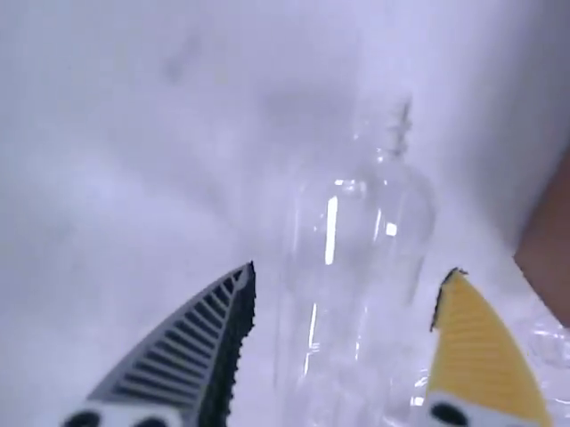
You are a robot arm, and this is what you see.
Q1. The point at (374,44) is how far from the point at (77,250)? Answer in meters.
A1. 0.126 m

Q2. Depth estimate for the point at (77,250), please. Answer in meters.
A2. 0.150 m

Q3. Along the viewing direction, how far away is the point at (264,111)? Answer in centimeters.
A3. 12.8 cm

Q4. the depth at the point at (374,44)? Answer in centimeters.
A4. 12.0 cm

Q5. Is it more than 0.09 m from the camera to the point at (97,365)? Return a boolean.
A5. true

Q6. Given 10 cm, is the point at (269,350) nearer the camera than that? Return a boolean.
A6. false

